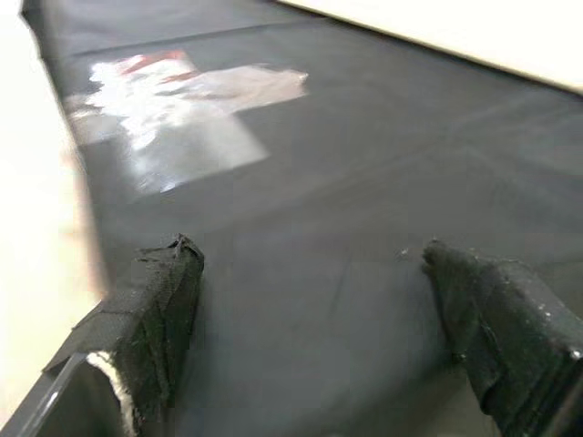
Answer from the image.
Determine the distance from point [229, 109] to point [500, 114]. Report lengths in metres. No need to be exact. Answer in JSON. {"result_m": 0.17}
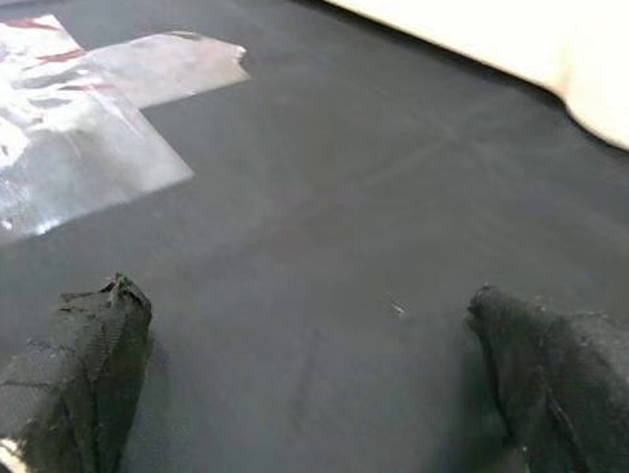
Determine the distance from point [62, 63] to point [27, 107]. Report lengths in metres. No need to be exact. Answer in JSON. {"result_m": 0.04}
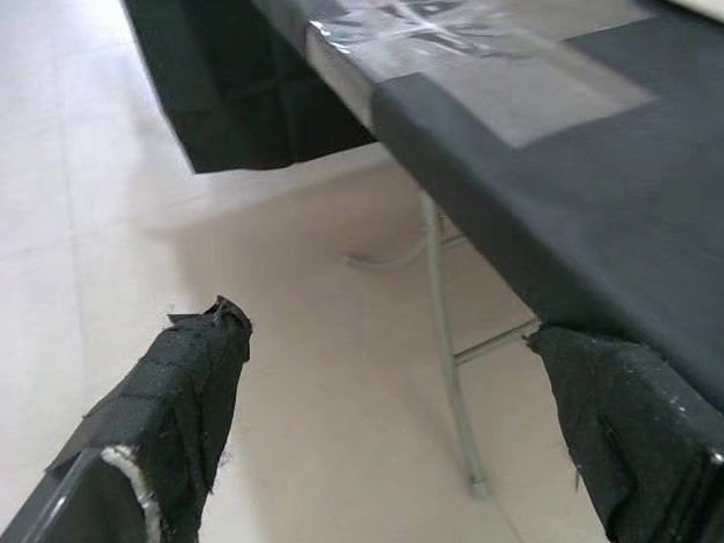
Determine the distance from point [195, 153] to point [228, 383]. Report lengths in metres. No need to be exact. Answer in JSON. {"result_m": 0.87}
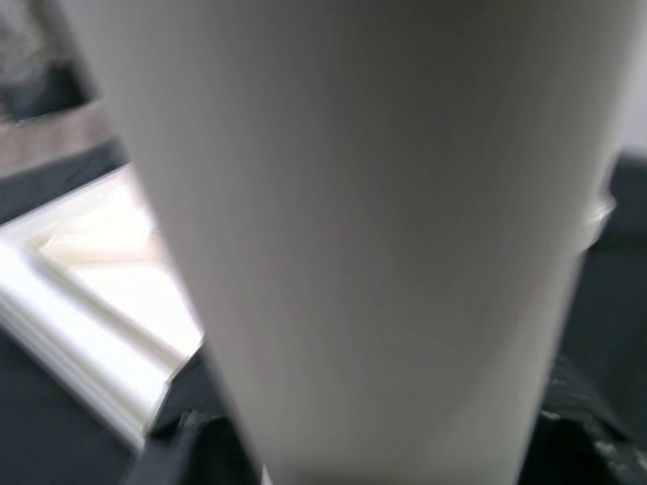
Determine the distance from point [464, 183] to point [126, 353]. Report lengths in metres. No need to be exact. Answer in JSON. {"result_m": 0.30}
